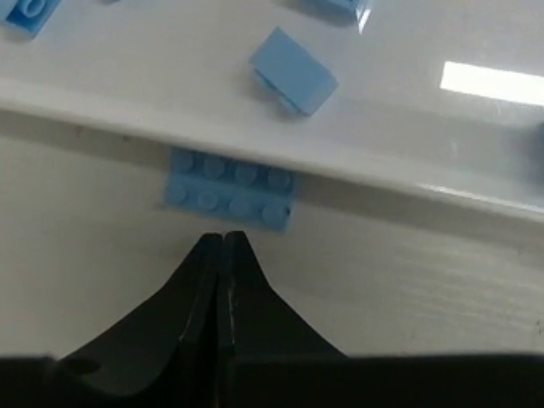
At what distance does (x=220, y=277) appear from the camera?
4.44 inches

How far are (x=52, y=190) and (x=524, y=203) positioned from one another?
0.373 ft

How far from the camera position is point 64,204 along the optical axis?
159 mm

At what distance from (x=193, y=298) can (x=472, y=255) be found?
71mm

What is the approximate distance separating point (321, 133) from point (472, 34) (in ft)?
0.130

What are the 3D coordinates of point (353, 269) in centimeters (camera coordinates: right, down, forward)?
(1.9, 1.5, 14.8)

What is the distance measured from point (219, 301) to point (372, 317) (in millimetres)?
57

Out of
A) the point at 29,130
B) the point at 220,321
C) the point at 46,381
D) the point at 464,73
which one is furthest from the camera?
the point at 29,130

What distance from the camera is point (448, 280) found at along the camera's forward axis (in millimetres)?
145

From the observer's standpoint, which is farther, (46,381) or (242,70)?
(242,70)

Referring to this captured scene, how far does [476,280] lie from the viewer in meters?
0.144

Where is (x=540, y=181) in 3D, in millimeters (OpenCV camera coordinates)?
(58, -5, 137)

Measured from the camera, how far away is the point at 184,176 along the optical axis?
15.1 centimetres

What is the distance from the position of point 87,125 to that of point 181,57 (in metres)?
0.030

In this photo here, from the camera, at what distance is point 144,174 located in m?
0.155

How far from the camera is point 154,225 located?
6.12 inches

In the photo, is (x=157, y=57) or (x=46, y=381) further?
(x=157, y=57)

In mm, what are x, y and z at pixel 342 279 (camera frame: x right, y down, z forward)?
(16, 17, 148)

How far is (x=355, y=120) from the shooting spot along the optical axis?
0.470 ft

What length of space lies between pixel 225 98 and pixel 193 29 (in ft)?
0.062

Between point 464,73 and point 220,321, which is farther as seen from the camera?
point 464,73

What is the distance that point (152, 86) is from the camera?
0.151 metres

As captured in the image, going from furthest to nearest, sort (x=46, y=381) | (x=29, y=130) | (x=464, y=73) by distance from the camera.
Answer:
(x=29, y=130), (x=464, y=73), (x=46, y=381)
